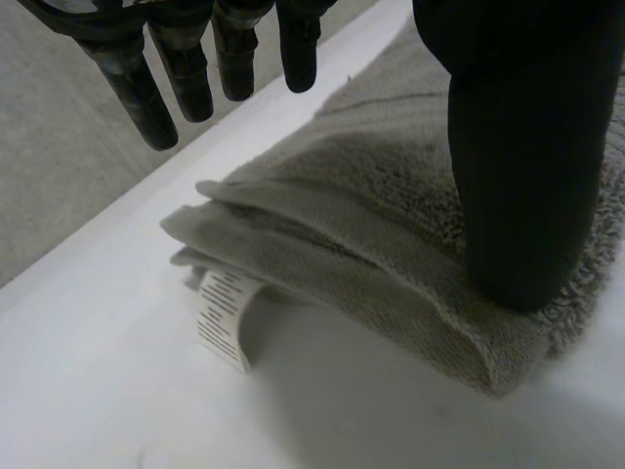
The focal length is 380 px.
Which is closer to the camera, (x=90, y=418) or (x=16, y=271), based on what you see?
(x=90, y=418)

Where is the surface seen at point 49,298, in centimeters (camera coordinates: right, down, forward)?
(-31.4, 7.2, 45.2)

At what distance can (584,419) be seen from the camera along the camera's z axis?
8.74 inches

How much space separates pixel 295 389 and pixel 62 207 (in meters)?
0.469

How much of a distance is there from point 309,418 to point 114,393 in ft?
0.573

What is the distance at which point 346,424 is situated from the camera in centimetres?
25.8

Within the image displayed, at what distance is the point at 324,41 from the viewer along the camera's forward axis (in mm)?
762

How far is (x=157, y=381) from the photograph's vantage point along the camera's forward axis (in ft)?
1.049

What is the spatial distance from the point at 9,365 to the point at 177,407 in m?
0.222

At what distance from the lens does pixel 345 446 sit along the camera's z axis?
0.249 meters

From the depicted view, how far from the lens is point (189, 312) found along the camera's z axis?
14.42 inches

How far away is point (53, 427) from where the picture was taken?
315 millimetres

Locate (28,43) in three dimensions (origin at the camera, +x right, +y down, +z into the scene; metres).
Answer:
(-0.375, -0.256, 0.501)

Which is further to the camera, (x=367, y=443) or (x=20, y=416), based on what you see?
(x=20, y=416)

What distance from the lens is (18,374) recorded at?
0.374 m

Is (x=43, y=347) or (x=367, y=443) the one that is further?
(x=43, y=347)

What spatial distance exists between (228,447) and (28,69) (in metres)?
0.543

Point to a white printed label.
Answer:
[227, 319]
